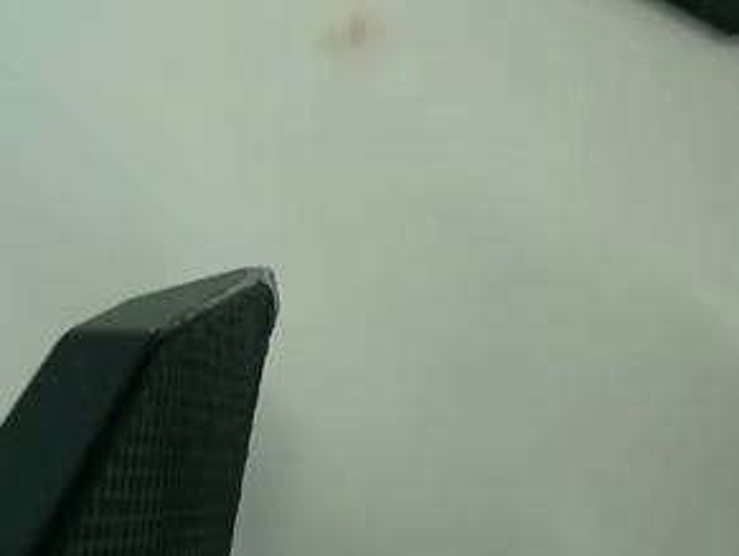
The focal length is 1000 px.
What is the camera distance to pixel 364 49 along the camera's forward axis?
17.7cm

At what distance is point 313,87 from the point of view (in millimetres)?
175

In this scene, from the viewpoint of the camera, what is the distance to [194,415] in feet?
0.274

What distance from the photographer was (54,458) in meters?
0.067

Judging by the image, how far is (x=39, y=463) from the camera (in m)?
0.066

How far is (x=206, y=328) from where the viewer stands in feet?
0.282

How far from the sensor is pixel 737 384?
0.444 feet

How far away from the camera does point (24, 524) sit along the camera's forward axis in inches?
2.46

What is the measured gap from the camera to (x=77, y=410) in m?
0.070

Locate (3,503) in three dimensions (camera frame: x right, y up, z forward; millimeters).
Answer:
(-21, -13, 64)
